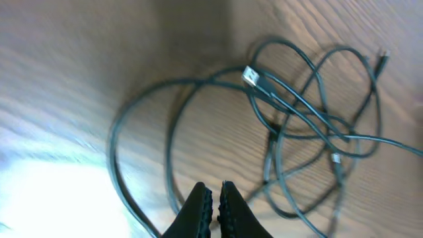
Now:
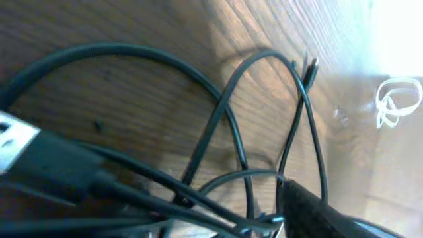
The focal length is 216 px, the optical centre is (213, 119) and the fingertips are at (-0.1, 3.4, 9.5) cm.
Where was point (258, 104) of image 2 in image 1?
[337, 81]
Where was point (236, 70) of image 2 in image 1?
[321, 58]
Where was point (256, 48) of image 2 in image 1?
[333, 46]
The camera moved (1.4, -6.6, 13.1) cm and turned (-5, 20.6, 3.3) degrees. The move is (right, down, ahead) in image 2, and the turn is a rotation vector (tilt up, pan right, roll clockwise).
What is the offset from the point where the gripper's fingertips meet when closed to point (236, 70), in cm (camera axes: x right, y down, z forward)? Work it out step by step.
Same point in image 1: (321, 58)
Lens distortion: small, but the point shifts too little to triangulate reliably
Estimated depth ≈ 13.4 cm
Right of the camera = (x - centre x) · depth / focal length = (236 - 213) · 13.4 / 216 = 1.4 cm
Down from the camera = (y - centre y) · depth / focal length = (70 - 119) · 13.4 / 216 = -3.0 cm
Offset = (right, down, depth) - fingertips = (1.4, -3.0, 13.4) - (-0.1, 3.4, 9.5) = (1.5, -6.4, 3.9) cm
Would closing now pinch that exact spot? no
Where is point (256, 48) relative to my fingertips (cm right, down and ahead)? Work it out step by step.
Same point in image 1: (333, 46)
Lens distortion: small, but the point shifts too little to triangulate reliably
Estimated depth ≈ 14.7 cm
Right of the camera = (x - centre x) · depth / focal length = (256 - 213) · 14.7 / 216 = 2.9 cm
Down from the camera = (y - centre y) · depth / focal length = (48 - 119) · 14.7 / 216 = -4.8 cm
Offset = (right, down, depth) - fingertips = (2.9, -4.8, 14.7) - (-0.1, 3.4, 9.5) = (3.0, -8.2, 5.2) cm
Would closing now pinch that exact spot? no
